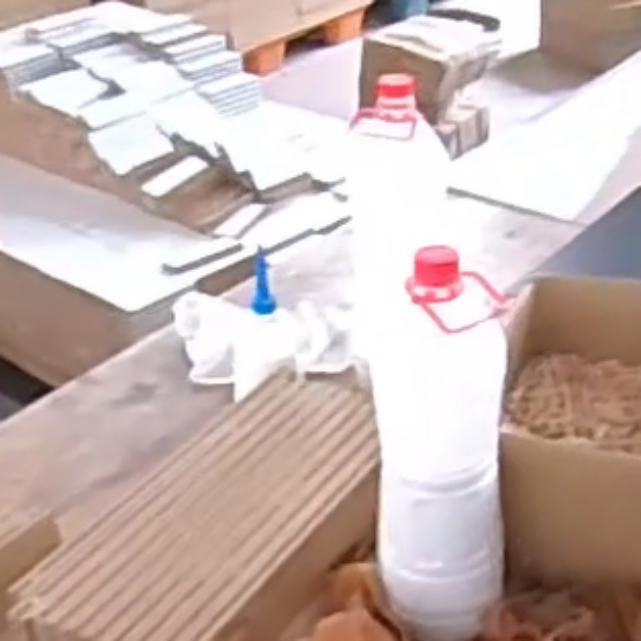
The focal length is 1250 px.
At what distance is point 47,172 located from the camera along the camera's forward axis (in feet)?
8.302

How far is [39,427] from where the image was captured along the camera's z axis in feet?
3.765

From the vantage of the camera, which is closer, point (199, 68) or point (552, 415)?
point (552, 415)

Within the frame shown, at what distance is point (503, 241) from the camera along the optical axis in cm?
145.6

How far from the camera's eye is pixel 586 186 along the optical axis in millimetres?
1591

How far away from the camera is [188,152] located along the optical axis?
8.301 feet

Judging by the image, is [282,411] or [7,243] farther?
[7,243]

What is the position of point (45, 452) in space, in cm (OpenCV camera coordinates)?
(-23.9, 11.6, 112.0)

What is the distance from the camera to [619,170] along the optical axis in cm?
160.1

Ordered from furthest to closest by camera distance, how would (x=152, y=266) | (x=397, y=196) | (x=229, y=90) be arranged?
(x=229, y=90) → (x=152, y=266) → (x=397, y=196)

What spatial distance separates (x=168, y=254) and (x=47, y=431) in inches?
47.87

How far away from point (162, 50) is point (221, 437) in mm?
1827

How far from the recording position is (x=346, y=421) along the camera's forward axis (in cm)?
104.8

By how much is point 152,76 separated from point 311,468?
6.047 feet

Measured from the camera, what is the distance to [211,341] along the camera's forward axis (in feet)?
4.114

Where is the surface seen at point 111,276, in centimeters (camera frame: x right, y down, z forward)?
(-38.1, -7.9, 234.7)

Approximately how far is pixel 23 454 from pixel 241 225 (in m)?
1.316

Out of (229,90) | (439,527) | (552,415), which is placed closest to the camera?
(439,527)

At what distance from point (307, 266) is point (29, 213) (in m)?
1.189

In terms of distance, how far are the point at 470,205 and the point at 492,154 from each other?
0.551ft

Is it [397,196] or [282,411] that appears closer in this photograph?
[282,411]

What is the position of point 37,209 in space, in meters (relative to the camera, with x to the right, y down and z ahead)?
(-0.544, -0.214, 2.497)

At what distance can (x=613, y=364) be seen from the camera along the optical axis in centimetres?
108.8
